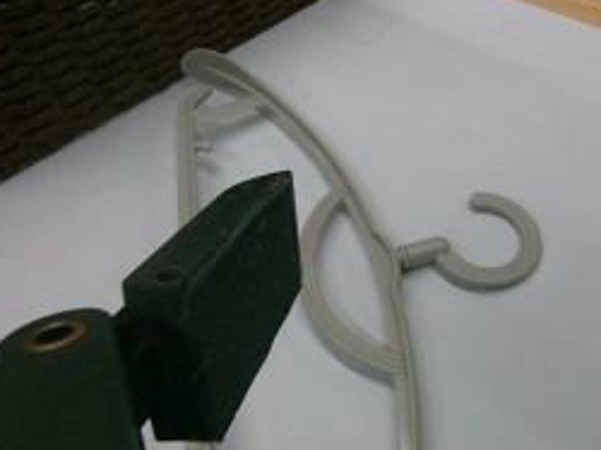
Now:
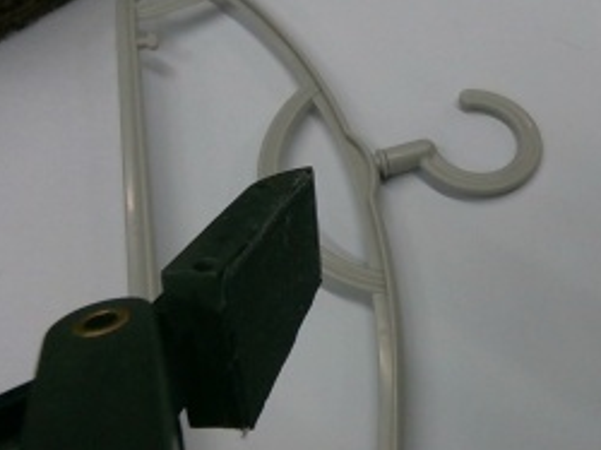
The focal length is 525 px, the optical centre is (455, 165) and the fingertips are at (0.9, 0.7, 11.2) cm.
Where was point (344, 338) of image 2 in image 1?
[368, 414]
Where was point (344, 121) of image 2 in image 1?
[371, 219]
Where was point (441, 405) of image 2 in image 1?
out of view
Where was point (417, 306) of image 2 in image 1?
[432, 387]
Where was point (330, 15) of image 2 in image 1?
[358, 123]
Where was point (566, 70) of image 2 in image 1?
[562, 176]
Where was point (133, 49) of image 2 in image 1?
[190, 151]
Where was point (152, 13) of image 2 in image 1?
[207, 119]
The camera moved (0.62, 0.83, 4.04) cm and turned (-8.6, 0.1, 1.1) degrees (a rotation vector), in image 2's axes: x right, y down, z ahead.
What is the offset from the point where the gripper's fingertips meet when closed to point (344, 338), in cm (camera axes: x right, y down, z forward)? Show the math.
Match in image 1: (368, 414)
Lens distortion: small
Corrected for the turn = (368, 414) rotated by (8.6, -0.1, -1.1) degrees = (376, 325)
Shift in x = 376 - 344 = 32 px
Pixels from centre = 376 - 455 = -79 px
Depth = (focal length * move right - pixels from centre * move ahead) / shift = (525 * 0.62 - (-79) * 4.04) / 32 = (325.5 - (-319.16)) / 32 = 644.66 / 32 = 20.1 cm
Right of the camera = (x - centre x) * depth / focal length = (344 - 455) * 20.1 / 525 = -4.2 cm
Down from the camera = (y - centre y) * depth / focal length = (338 - 165) * 20.1 / 525 = 6.6 cm
From the fingertips = (right, down, depth) - fingertips = (-4.2, 6.6, 20.1) - (0.9, 0.7, 11.2) = (-5.1, 5.9, 8.9) cm
Between the fingers? no
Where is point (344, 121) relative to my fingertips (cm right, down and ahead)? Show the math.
Match in image 1: (371, 219)
Lens distortion: small
Corrected for the turn = (371, 219) rotated by (8.6, -0.1, -1.1) degrees = (371, 142)
Shift in x = 371 - 344 = 27 px
Pixels from centre = 371 - 455 = -84 px
Depth = (focal length * move right - pixels from centre * move ahead) / shift = (525 * 0.62 - (-84) * 4.04) / 27 = (325.5 - (-339.36)) / 27 = 664.86 / 27 = 24.6 cm
Right of the camera = (x - centre x) * depth / focal length = (344 - 455) * 24.6 / 525 = -5.2 cm
Down from the camera = (y - centre y) * depth / focal length = (121 - 165) * 24.6 / 525 = -2.1 cm
From the fingertips = (right, down, depth) - fingertips = (-5.2, -2.1, 24.6) - (0.9, 0.7, 11.2) = (-6.1, -2.8, 13.4) cm
Between the fingers? no
